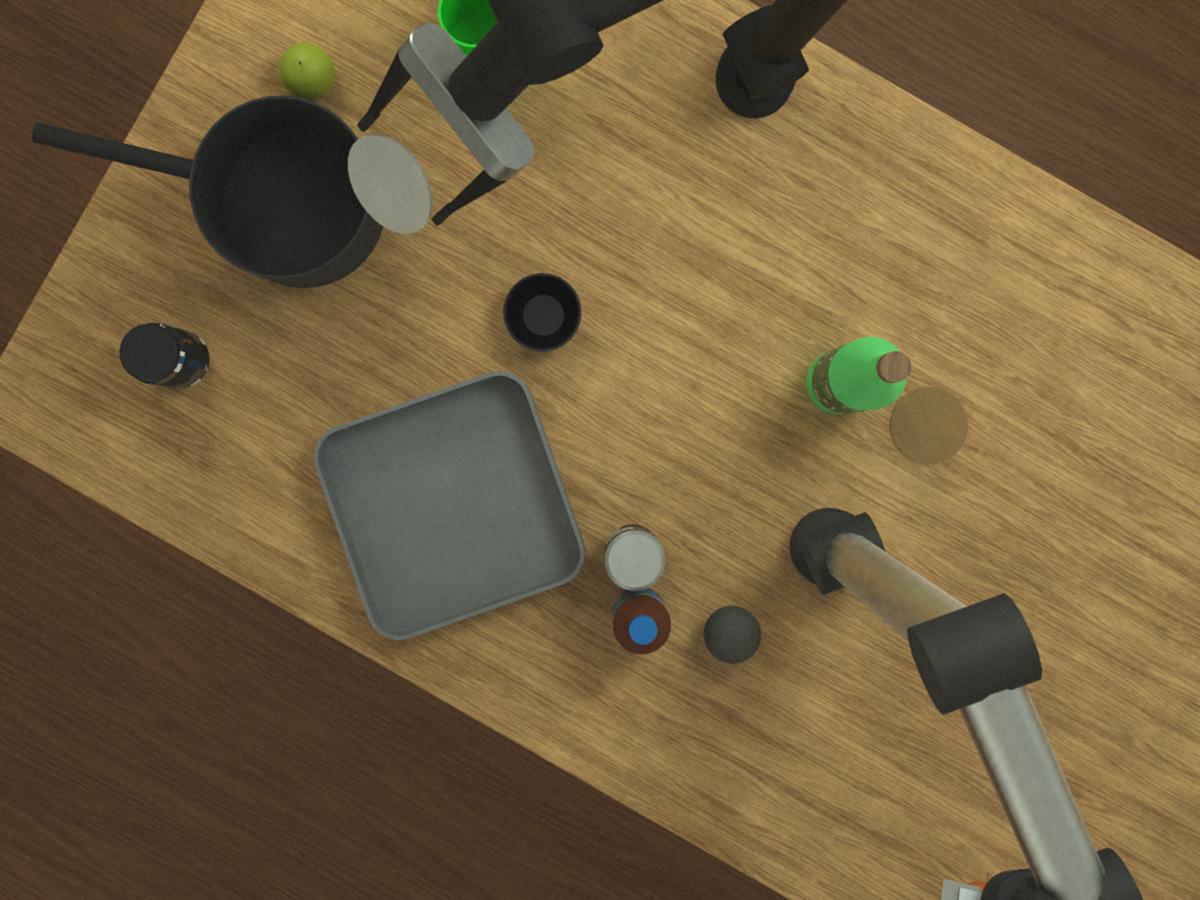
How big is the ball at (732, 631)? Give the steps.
True size ≈ 6.4 cm
Edges: (732, 606), (732, 663)
Apparent size = 663 - 606 = 57 px
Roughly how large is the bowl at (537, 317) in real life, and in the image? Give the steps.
True size ≈ 9.0 cm
Edges: (515, 340), (569, 285)
Apparent size = √((569 - 515)² + (340 - 285)²) = 77 px
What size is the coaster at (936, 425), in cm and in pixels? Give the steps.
True size ≈ 9.1 cm
Edges: (890, 425), (967, 425)
Apparent size = 967 - 890 = 77 px
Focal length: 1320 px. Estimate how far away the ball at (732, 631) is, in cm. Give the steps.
Depth = focal length · true size / apparent size = 1320 · 6.4 / 57 = 148.2 cm
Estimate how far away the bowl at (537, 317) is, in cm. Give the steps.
Depth = focal length · true size / apparent size = 1320 · 9.0 / 77 = 154.3 cm
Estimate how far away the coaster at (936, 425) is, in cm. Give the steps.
Depth = focal length · true size / apparent size = 1320 · 9.1 / 77 = 156.0 cm
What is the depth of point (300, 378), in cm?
156.0
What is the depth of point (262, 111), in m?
1.480
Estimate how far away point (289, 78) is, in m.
1.506
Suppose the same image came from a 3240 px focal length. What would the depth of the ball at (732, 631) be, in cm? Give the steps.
Depth = focal length · true size / apparent size = 3240 · 6.4 / 57 = 363.8 cm
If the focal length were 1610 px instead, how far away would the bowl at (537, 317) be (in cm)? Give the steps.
Depth = focal length · true size / apparent size = 1610 · 9.0 / 77 = 188.2 cm
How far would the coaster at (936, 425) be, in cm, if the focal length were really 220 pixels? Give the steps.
Depth = focal length · true size / apparent size = 220 · 9.1 / 77 = 26.0 cm
